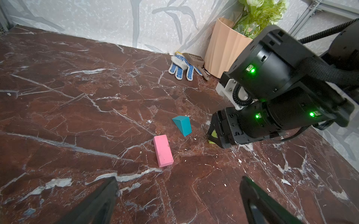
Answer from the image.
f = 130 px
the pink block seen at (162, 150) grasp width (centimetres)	3.2
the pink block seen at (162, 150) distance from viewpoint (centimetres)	26.5
